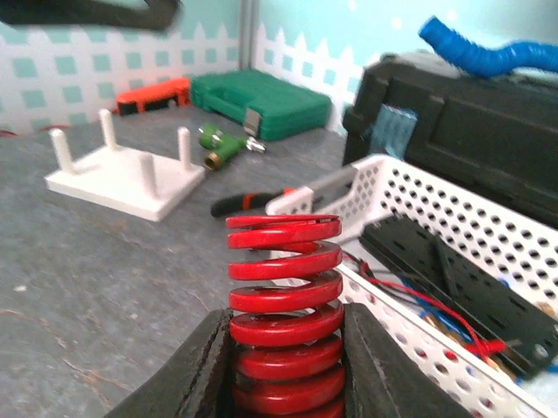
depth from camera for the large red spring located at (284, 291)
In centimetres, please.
8.1 cm.
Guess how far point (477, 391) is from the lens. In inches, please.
8.0 in.
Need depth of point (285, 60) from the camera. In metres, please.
0.739 m.
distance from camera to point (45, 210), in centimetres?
38.4 cm.
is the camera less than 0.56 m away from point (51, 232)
Yes.
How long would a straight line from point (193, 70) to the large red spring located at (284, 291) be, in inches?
29.6 in.
